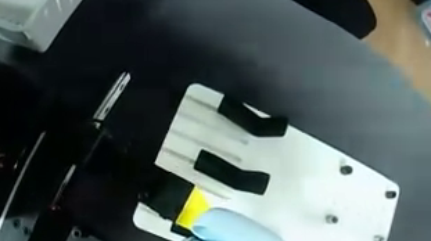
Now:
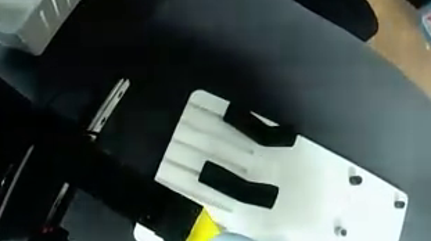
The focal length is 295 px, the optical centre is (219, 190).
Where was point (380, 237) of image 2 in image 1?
[371, 226]
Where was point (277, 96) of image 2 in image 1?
[270, 89]
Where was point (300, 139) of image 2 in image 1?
[291, 130]
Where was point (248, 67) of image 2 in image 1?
[243, 62]
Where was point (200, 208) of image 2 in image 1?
[193, 187]
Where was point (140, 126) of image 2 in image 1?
[140, 118]
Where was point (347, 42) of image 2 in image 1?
[341, 39]
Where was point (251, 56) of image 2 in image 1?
[245, 51]
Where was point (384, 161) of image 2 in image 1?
[376, 153]
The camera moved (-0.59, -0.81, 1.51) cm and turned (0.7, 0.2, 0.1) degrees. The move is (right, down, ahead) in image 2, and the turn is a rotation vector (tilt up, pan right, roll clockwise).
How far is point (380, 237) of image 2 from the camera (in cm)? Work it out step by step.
Same point in image 1: (371, 226)
Lens distortion: too large to triangulate
Estimated depth ≈ 31.5 cm
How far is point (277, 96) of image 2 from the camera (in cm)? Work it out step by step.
Same point in image 1: (270, 89)
Lens distortion: too large to triangulate
Estimated depth ≈ 30.5 cm
